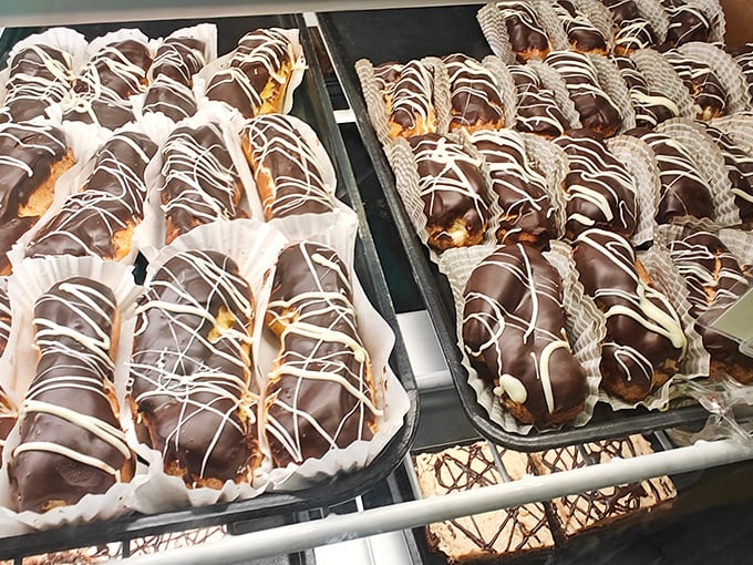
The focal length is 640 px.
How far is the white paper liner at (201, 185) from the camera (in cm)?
50.6
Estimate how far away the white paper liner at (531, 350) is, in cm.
41.2
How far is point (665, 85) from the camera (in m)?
0.629
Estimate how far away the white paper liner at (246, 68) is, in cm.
58.4
